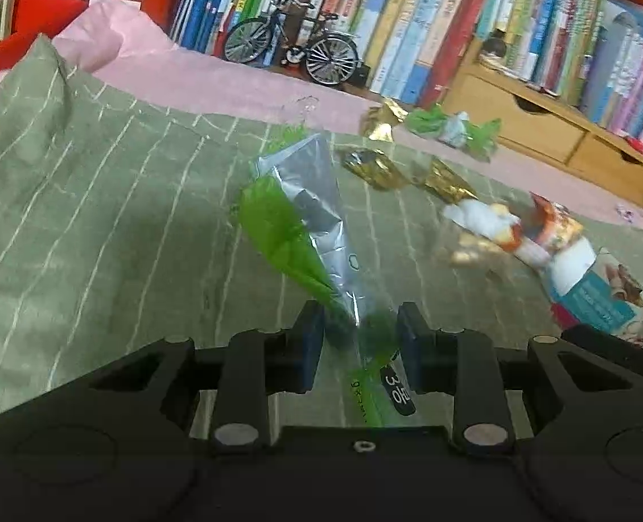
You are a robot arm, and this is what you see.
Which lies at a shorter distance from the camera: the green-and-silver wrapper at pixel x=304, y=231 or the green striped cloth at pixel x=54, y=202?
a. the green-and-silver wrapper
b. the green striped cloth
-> a. the green-and-silver wrapper
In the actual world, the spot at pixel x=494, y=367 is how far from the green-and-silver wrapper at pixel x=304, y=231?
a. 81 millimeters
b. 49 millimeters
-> a. 81 millimeters
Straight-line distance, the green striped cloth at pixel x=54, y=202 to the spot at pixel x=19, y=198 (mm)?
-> 23 millimeters.
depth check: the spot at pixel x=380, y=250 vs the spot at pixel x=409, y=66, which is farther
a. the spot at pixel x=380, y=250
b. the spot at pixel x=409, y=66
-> b. the spot at pixel x=409, y=66
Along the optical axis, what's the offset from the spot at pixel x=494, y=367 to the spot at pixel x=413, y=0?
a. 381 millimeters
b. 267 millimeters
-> a. 381 millimeters
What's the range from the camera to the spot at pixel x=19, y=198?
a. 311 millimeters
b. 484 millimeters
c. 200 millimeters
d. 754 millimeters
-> c. 200 millimeters
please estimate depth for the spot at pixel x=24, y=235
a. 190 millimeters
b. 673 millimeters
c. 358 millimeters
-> a. 190 millimeters
